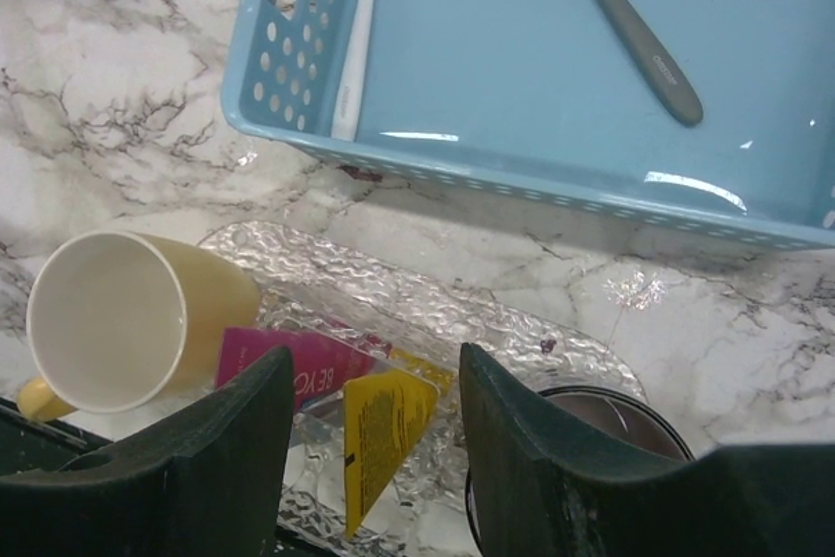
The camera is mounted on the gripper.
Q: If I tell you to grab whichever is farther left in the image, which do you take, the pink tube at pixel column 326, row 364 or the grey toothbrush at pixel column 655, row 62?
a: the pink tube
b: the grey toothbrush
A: a
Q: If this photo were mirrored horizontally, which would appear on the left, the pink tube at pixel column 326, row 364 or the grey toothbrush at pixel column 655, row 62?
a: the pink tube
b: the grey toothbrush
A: b
